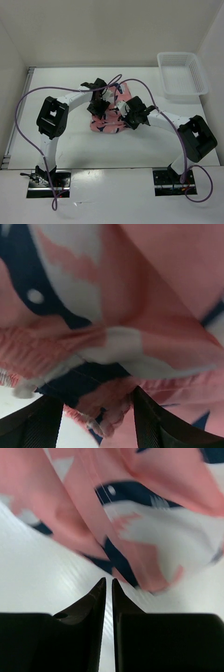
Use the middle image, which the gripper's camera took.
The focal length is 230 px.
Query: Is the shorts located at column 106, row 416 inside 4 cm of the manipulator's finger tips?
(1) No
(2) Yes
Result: 2
